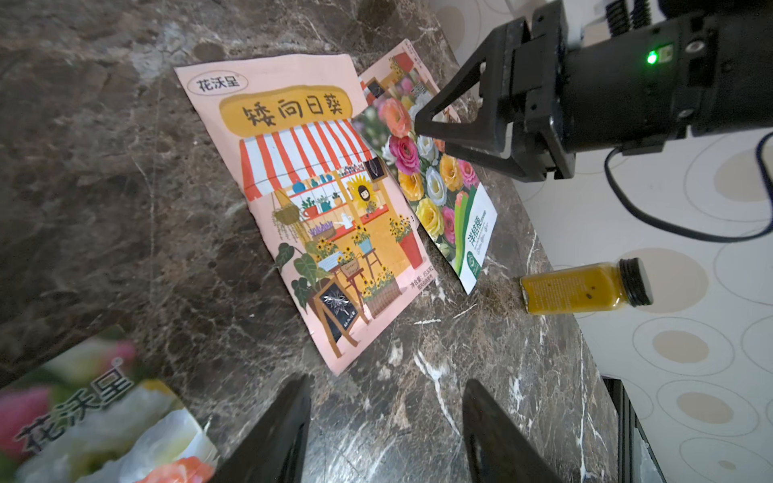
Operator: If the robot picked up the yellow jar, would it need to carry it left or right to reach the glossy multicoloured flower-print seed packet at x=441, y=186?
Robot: left
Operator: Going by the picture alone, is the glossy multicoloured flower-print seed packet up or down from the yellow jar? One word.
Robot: up
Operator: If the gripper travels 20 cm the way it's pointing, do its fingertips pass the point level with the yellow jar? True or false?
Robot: true
